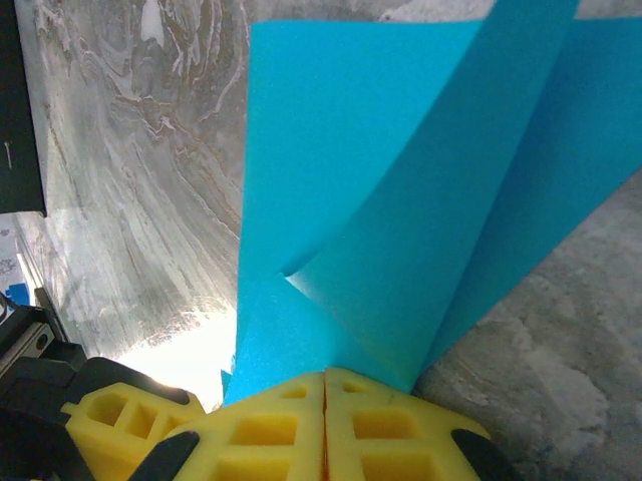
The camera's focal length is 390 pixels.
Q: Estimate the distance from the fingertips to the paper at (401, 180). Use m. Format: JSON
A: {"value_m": 0.05}
